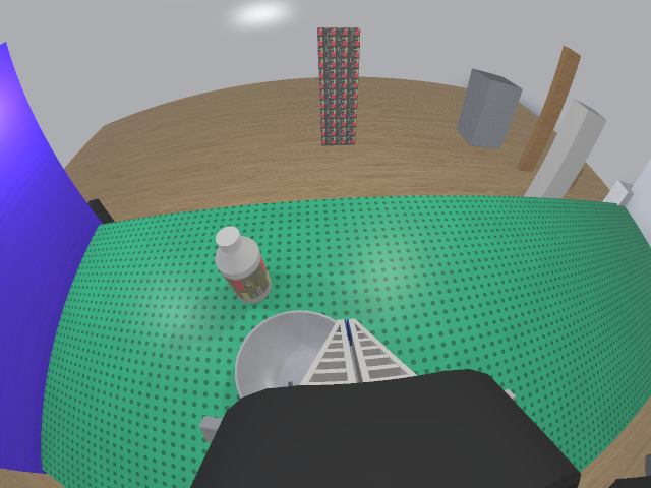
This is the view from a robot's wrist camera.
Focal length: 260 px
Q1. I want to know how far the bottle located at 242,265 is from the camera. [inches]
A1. From where the picture was taken, the bottle located at 242,265 is about 11.6 inches away.

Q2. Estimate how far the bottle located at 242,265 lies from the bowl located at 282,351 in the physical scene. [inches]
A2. The actual distance between the bowl located at 282,351 and the bottle located at 242,265 is close to 4.9 inches.

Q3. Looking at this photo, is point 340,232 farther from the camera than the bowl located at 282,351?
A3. Yep

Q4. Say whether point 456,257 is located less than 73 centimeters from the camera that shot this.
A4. Yep

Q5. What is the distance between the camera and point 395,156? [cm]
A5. Point 395,156 lies at roughly 216.6 centimeters from the camera.

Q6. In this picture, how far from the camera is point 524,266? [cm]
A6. The distance between the lens and point 524,266 is 38.5 centimeters.

